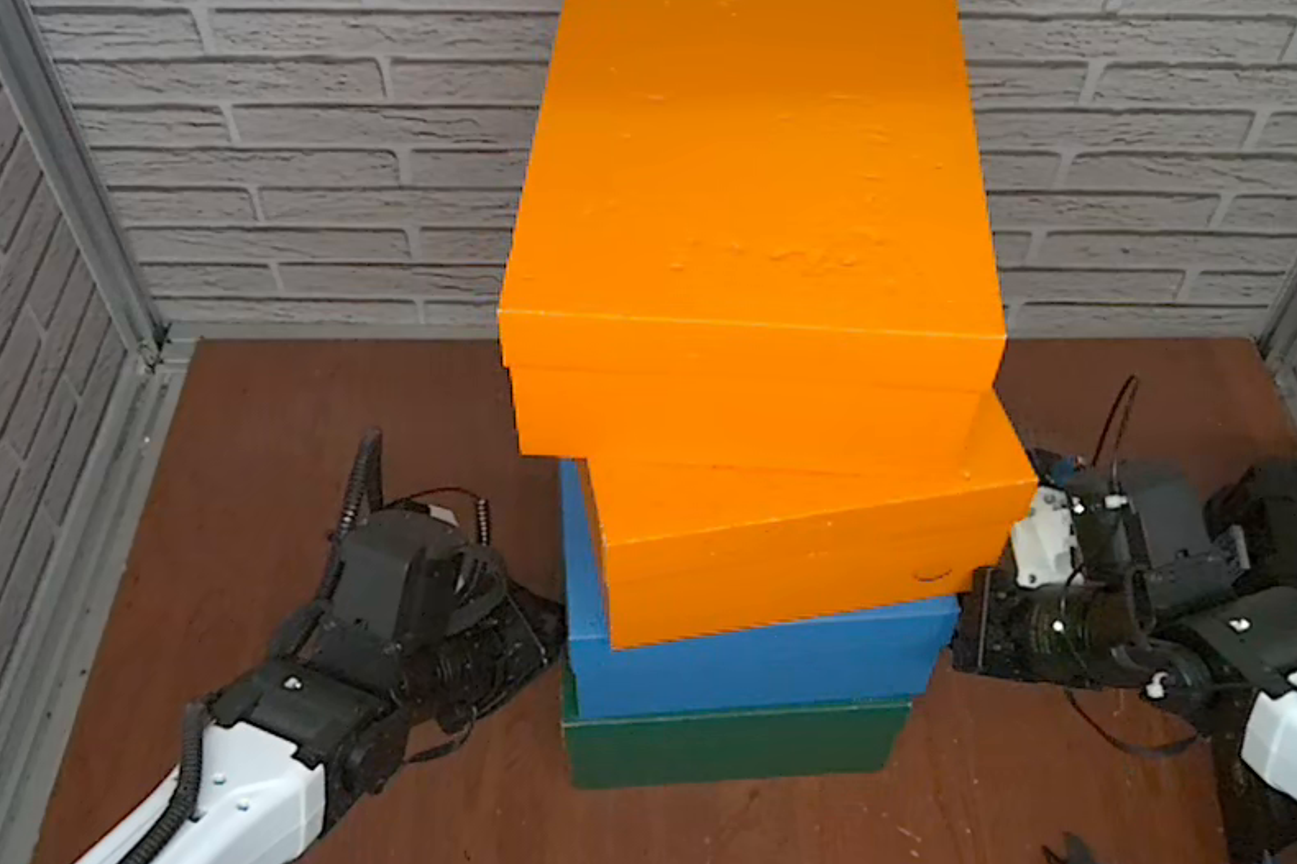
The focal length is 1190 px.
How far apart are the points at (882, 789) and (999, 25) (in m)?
0.640
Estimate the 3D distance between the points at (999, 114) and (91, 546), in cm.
92.7
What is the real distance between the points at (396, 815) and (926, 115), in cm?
63.2
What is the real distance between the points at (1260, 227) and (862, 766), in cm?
68.1
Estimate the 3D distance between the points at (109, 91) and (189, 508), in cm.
37.7
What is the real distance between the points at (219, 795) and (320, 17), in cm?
70.4
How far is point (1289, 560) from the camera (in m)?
0.869
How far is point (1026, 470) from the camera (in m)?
0.677
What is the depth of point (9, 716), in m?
1.010
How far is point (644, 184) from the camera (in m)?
0.645
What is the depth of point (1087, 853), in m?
0.889
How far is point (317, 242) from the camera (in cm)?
118.6
